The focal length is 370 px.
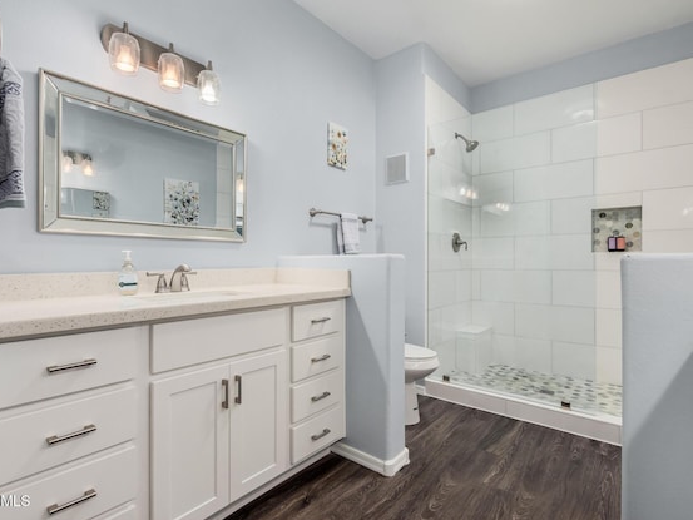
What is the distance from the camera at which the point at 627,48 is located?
2.84 metres

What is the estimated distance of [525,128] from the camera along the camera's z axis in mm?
2956

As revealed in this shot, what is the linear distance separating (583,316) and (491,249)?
799mm

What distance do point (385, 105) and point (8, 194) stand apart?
8.59ft

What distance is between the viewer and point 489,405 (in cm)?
245

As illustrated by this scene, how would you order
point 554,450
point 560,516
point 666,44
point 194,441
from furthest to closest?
point 666,44
point 554,450
point 560,516
point 194,441

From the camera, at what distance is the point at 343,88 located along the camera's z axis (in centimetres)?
276

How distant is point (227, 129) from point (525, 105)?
2.36 meters

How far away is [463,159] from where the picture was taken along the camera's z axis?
10.1ft

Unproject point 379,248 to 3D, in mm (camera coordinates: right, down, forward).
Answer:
(266, -94, 3063)

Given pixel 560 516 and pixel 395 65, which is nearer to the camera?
pixel 560 516

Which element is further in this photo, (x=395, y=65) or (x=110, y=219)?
(x=395, y=65)

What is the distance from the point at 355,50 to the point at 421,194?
124 centimetres

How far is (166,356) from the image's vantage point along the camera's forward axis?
3.77 feet

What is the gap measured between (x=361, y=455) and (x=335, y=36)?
8.91 ft

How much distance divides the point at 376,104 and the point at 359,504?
2.76m

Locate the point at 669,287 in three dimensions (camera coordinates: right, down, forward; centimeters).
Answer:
(96, 8, 112)

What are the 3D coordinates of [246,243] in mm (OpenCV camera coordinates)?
(-562, -92, 2073)

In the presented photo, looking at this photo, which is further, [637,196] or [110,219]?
[637,196]

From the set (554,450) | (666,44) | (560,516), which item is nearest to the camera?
(560,516)

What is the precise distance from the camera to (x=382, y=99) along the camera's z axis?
9.91 feet

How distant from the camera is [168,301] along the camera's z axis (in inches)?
51.4

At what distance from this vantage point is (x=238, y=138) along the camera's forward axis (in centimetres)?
202
